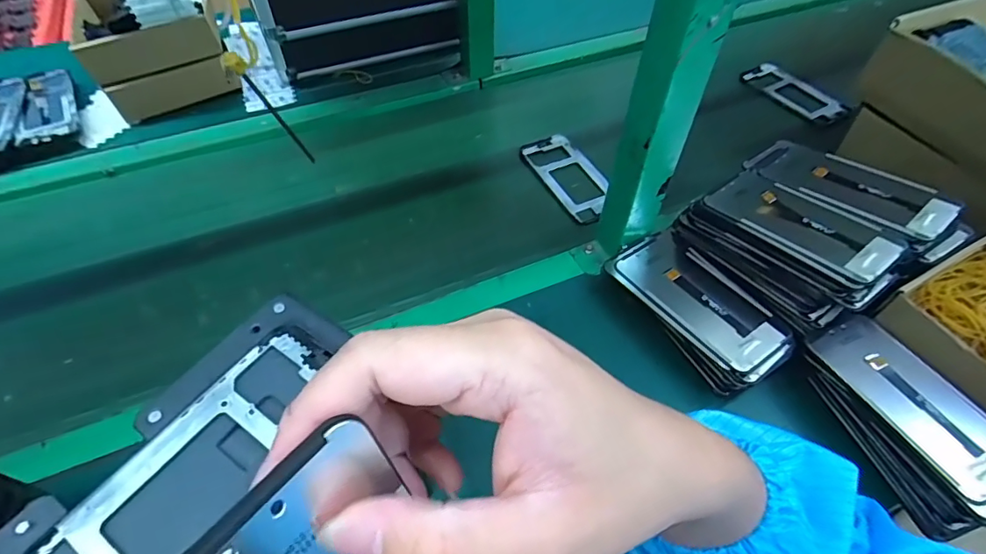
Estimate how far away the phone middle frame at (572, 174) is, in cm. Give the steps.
Opposite edges: (529, 143), (598, 219)
Real span ~ 13.2 cm
Span in the image = sqrt((598 - 529)**2 + (219 - 143)**2) = 103 px
Focal length ~ 510 px
Distance = focal length * real span / span in the image = 510 * 13.2 / 103 = 65.4 cm
